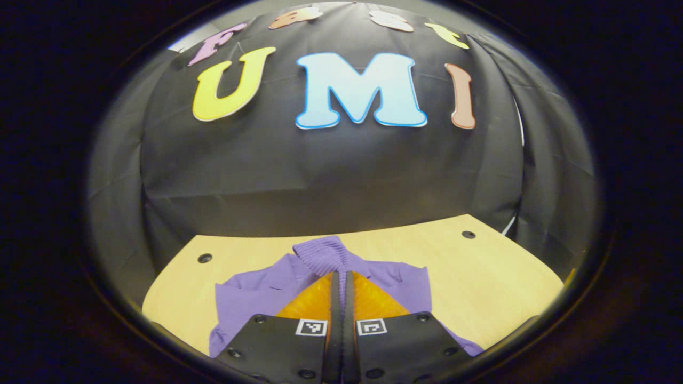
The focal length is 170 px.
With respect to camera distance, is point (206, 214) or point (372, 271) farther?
point (206, 214)

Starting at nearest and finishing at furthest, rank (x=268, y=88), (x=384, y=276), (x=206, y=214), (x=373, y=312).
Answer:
(x=373, y=312) < (x=384, y=276) < (x=268, y=88) < (x=206, y=214)

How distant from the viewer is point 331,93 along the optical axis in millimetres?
417

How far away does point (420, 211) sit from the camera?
0.576 m

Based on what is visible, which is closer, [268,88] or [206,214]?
[268,88]

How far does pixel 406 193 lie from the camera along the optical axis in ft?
1.778

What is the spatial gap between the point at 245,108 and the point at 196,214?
48.8 cm

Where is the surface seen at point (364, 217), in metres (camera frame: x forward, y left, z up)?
(0.559, -0.075, -0.083)

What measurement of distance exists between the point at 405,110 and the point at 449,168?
11.20 inches

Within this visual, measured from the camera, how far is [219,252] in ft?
1.388

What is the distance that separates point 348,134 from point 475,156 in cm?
52.0

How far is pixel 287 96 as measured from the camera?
412 millimetres

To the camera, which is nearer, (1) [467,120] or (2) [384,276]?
(2) [384,276]

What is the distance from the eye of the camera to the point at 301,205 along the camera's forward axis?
0.522 m

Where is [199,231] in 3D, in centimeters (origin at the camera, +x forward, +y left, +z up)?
(51.4, 59.5, -17.0)

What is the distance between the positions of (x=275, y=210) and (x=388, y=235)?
0.381m

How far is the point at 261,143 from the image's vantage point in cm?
44.8

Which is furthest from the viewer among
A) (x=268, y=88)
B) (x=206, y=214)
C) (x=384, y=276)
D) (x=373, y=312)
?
(x=206, y=214)

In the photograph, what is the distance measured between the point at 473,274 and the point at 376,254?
282 mm

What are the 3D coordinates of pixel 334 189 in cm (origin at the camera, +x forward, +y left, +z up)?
(51.5, 2.0, 2.2)

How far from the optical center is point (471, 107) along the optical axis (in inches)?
16.65

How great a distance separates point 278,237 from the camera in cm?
55.1

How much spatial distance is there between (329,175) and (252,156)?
0.811 ft
